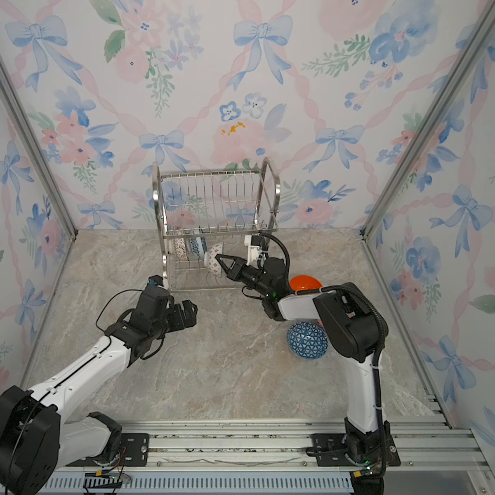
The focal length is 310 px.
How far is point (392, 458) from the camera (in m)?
0.740
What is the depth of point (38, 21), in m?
0.735
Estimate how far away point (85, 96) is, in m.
0.868
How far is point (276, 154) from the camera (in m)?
1.008
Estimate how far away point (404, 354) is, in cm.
91.6
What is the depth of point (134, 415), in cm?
81.1
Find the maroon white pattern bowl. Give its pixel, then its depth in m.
(179, 244), 1.003 m
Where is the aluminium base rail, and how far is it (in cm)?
(181, 458), 75.3 cm
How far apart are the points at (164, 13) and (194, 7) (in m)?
0.072
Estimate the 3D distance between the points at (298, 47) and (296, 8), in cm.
8.2
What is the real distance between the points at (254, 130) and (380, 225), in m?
0.626
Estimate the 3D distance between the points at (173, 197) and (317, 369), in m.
0.746
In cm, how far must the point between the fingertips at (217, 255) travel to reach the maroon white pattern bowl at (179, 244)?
13.9
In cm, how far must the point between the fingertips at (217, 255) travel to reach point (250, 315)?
22.6
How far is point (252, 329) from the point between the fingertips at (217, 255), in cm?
25.6
